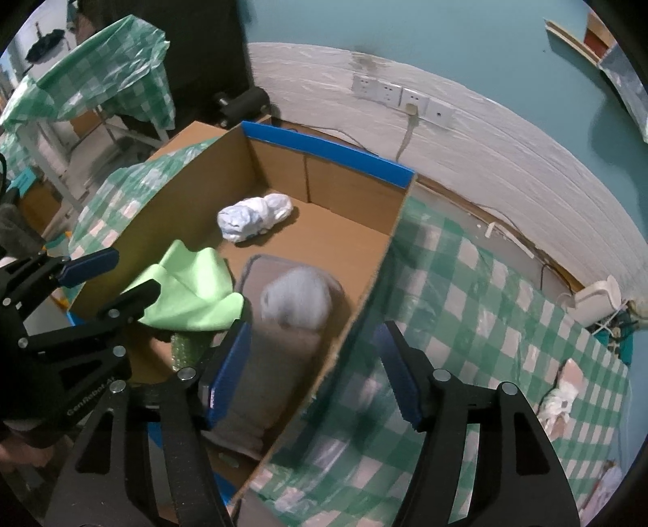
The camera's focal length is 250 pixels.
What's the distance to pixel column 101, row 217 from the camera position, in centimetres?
About 34.8 cm.
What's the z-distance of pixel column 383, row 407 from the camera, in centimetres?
Somewhere near 20.0 cm.
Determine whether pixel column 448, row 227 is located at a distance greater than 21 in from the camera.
Nope.
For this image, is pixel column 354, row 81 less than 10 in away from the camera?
Nope.
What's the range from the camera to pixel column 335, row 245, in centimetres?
That's 30.5 cm.
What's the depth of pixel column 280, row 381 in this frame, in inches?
Estimated at 7.5 in.
